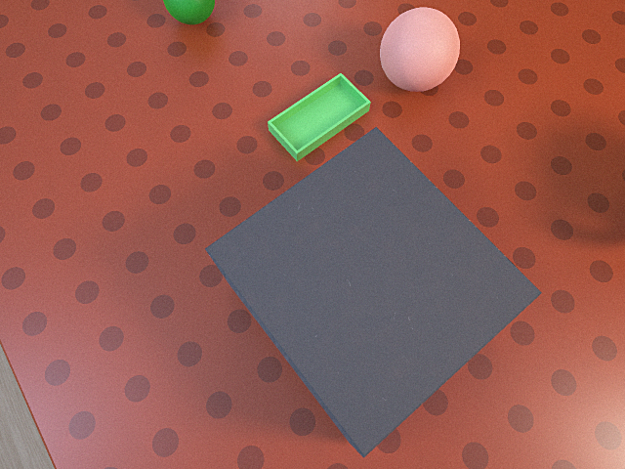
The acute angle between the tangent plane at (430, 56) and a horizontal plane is 50 deg.
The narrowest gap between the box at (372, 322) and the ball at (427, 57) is 7.6 cm.
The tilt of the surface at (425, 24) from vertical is 81 deg.
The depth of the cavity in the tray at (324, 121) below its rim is 0.9 cm.
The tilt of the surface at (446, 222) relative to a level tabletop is 0 deg.
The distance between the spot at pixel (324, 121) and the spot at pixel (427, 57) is 8.2 cm.
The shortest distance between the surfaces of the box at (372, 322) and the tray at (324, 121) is 4.4 cm.
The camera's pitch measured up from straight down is 21 deg.
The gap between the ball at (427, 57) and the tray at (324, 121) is 2.1 cm.
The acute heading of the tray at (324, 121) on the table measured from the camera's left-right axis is 39 deg.
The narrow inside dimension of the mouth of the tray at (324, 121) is 3.0 cm.
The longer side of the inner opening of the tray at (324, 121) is 6.5 cm.
